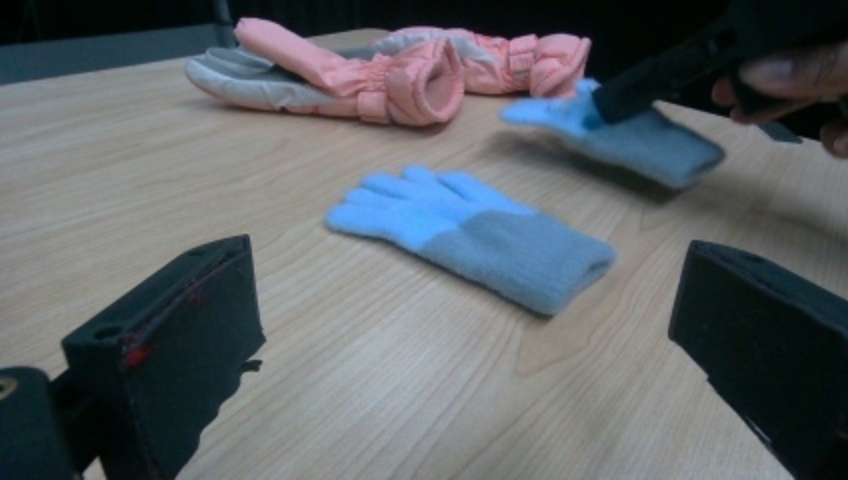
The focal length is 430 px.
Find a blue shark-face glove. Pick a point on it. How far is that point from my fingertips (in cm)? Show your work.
Where the fingertips would meet: pixel (463, 265), depth ≈ 11.2 cm
Blue shark-face glove: pixel (647, 145), depth ≈ 24.9 cm
Forward = object depth - fingertip depth = 24.9 - 11.2 = 13.7 cm
Right of the fingertips ≈ 11.9 cm
Down from the fingertips ≈ -6.1 cm
Straight-line distance = √(forward² + right² + down²) = √(13.7² + 11.9² + (-6.1)²) = 19.1 cm
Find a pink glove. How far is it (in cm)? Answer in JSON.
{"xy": [401, 87], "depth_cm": 29.3}
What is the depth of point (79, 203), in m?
0.227
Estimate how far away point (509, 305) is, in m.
0.182
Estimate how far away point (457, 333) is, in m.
0.167
